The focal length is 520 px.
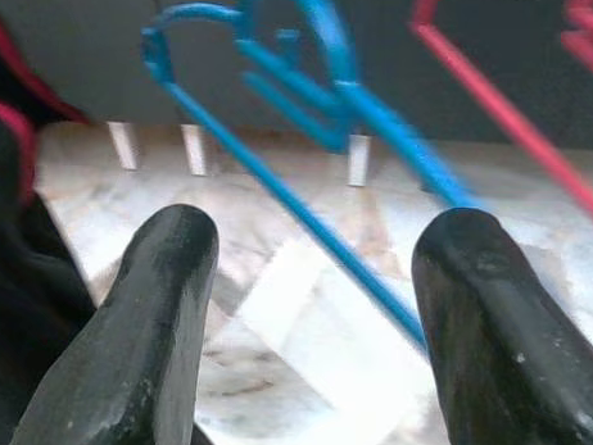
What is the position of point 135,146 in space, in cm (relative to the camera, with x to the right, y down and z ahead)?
(-40.8, -19.1, 128.9)

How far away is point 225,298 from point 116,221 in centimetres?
36.0

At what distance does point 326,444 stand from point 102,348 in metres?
0.822

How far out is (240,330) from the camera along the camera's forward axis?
0.962 m

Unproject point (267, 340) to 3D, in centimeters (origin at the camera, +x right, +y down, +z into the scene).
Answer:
(-5.3, 21.8, 94.5)

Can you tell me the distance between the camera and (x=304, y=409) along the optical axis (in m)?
0.849

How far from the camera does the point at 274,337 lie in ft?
3.115

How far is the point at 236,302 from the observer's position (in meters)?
1.008

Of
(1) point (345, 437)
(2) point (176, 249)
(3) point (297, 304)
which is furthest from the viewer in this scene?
(3) point (297, 304)

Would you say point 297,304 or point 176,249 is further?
point 297,304

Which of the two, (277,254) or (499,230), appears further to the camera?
(277,254)

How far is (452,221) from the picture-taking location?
9.5 cm

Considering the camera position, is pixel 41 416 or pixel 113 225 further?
pixel 113 225

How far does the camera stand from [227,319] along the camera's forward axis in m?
0.979

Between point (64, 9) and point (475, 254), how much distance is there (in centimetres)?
105.0

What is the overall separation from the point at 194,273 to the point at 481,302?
0.044m

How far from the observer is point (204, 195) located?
123.2 centimetres

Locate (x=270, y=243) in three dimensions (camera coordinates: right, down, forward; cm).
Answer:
(-5.7, 4.5, 111.5)

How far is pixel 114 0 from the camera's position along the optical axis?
91.4cm

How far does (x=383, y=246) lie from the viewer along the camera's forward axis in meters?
1.113

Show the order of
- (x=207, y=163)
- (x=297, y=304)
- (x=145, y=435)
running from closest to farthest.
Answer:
(x=145, y=435)
(x=297, y=304)
(x=207, y=163)

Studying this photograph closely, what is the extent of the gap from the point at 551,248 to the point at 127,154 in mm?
997

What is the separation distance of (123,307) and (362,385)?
2.840 feet
